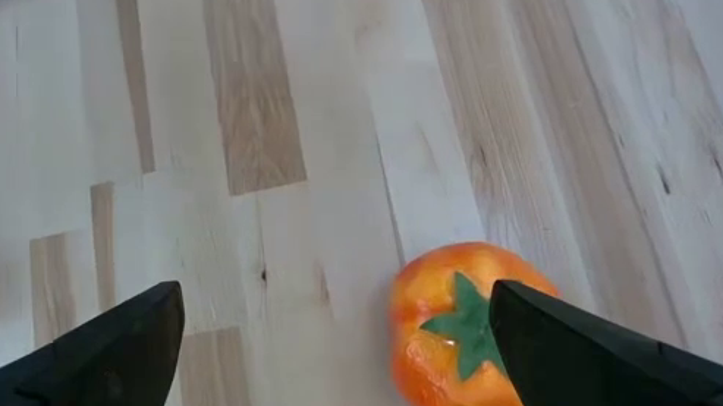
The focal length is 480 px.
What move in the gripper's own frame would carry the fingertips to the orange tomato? Right 5.8 cm, down 7.4 cm, forward 5.1 cm
